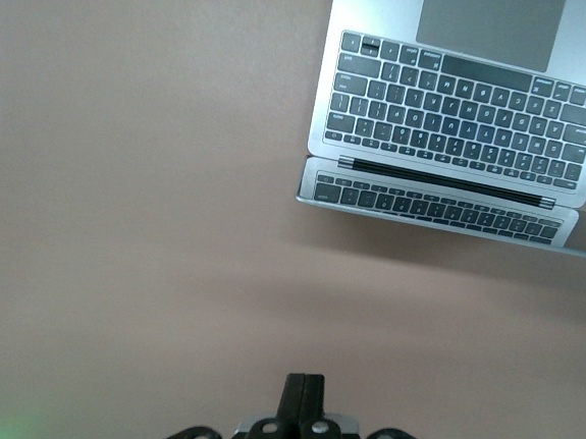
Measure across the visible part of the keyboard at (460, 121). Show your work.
True size ≈ 10.0 cm
Opposite edges: (451, 164), (474, 61)
Size in pixels = √((474 - 451)² + (164 - 61)²) = 106 px
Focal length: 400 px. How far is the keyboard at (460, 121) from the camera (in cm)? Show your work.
Distance from the camera = focal length · true size / size in pixels = 400 · 10.0 / 106 = 37.7 cm
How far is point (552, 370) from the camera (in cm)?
46.8
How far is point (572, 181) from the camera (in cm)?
41.5
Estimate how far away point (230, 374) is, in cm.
44.4
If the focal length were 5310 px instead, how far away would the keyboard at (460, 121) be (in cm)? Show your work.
Distance from the camera = focal length · true size / size in pixels = 5310 · 10.0 / 106 = 500.9 cm
